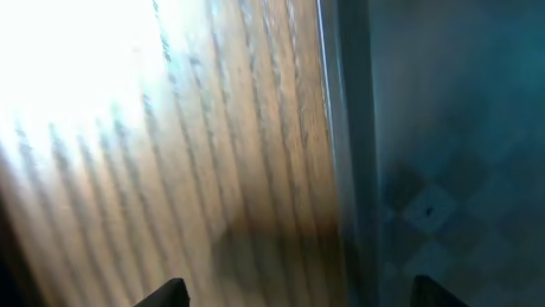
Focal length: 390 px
viewer distance to the point at (49,74):
9.1 cm.
viewer distance to the point at (283,166):
10.1 cm.
viewer distance to the point at (237,254):
10.9 cm.
viewer distance to the point at (151,277):
11.1 cm.
